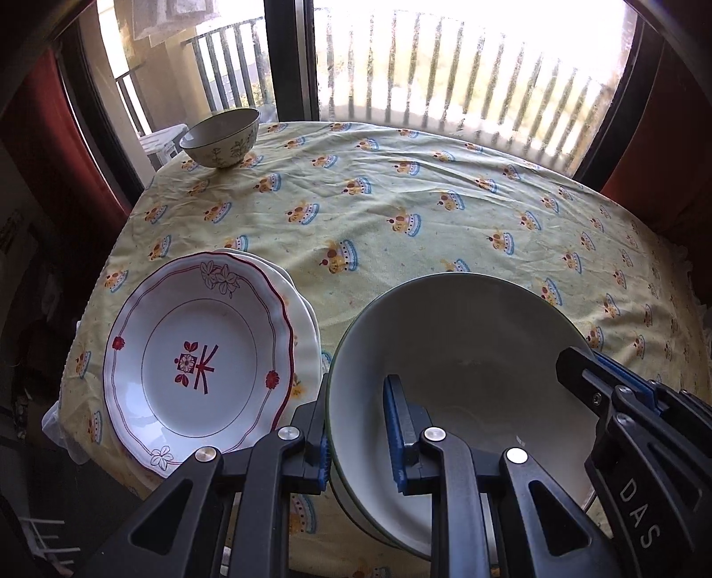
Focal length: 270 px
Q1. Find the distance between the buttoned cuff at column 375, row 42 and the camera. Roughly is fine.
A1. I don't see a buttoned cuff.

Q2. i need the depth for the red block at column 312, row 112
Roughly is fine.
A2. This image doesn't seem to have a red block in it.

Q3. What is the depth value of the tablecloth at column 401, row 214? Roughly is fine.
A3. 296 millimetres

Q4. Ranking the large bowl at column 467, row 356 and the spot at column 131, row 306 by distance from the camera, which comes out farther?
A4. the spot at column 131, row 306

